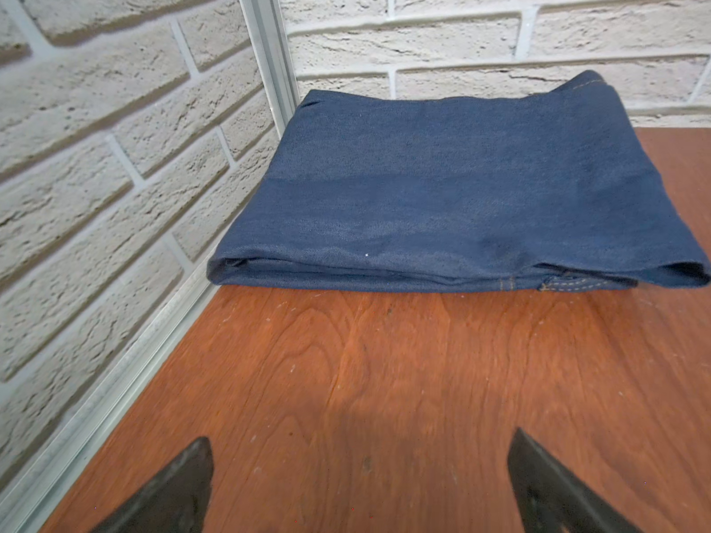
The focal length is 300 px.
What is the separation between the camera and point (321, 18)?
1.230 ft

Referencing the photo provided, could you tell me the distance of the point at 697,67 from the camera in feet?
0.981

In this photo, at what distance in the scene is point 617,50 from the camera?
310mm

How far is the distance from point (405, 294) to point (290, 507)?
138mm

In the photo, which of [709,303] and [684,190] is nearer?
[709,303]

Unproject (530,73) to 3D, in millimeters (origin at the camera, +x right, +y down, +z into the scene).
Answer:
(200, -206, 342)

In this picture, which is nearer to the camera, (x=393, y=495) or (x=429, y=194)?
(x=393, y=495)

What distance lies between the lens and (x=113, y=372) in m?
0.258

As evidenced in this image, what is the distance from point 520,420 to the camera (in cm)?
15.1

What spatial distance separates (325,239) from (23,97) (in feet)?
0.673

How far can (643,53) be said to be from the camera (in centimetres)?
30.5

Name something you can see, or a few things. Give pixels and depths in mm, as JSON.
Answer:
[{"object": "trousers", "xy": [461, 194], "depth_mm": 260}]

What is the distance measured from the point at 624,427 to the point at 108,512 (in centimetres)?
26.5

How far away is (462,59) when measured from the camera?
35.5 centimetres

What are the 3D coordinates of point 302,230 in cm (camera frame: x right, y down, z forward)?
(-4.4, -2.7, 25.3)

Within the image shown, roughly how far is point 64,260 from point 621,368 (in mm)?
368

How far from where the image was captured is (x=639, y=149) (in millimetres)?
226

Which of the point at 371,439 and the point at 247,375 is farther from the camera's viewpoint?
the point at 247,375
